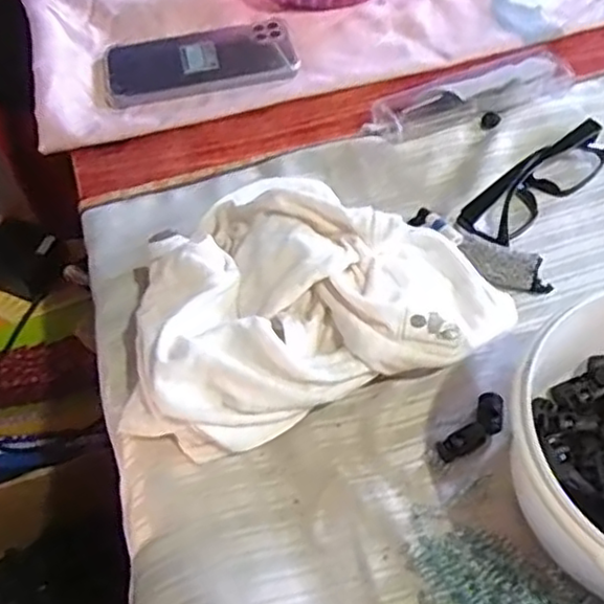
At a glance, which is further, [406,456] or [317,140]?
[317,140]

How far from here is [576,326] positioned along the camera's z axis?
37.5 centimetres

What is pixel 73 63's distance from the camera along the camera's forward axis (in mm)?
620

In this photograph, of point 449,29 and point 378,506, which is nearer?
point 378,506

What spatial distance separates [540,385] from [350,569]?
0.151 metres

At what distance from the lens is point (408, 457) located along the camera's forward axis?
1.290ft

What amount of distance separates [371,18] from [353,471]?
45.5 centimetres

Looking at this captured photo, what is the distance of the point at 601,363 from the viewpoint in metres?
0.400

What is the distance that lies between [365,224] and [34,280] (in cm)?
57.6

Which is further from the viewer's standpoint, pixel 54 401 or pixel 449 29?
pixel 54 401

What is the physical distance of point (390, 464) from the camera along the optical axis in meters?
0.390

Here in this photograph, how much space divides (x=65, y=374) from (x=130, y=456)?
1.277 feet

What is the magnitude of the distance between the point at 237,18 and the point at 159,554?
514mm

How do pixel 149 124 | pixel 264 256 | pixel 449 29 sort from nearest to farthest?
pixel 264 256 → pixel 149 124 → pixel 449 29

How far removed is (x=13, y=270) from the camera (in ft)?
2.820

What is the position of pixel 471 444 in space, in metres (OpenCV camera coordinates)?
(0.095, 0.080, 0.390)

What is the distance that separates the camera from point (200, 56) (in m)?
0.633

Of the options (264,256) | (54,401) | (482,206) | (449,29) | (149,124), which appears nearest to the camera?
(264,256)

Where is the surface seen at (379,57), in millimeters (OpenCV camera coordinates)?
(68, -215, 619)

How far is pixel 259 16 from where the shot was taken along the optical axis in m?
0.667

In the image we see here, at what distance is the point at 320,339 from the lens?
0.400 metres

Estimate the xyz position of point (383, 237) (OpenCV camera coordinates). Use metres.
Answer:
(0.049, -0.039, 0.423)

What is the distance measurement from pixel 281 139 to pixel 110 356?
230 millimetres
